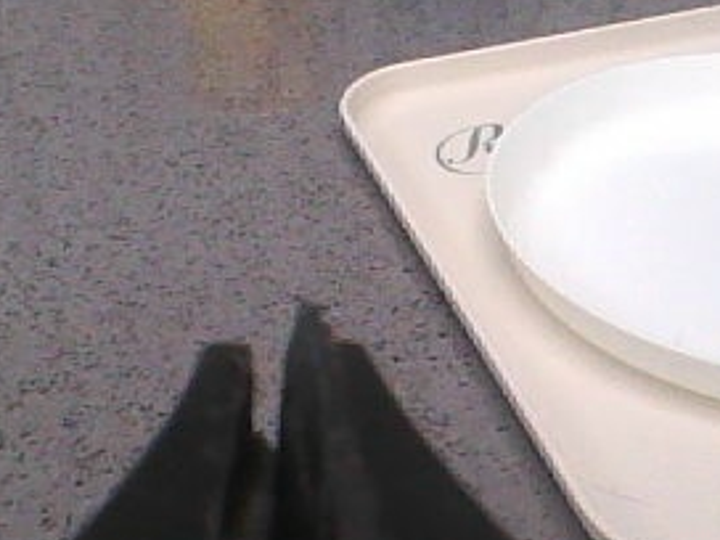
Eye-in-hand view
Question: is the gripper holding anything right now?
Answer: no, the dark gripper fingers aren't holding anything.

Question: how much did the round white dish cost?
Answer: i can't tell what it cost from a photo.

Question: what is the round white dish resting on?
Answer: it's sitting on a cream tray with rounded corners.

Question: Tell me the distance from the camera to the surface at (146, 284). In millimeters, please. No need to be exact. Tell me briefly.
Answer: The surface at (146, 284) sits about 415 millimeters away.

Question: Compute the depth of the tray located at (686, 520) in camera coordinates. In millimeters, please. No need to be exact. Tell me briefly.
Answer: About 325 millimeters.

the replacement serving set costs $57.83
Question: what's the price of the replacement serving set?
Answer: $57.83

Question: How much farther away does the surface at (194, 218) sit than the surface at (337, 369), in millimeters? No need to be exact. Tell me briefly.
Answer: Something like 332 millimeters.

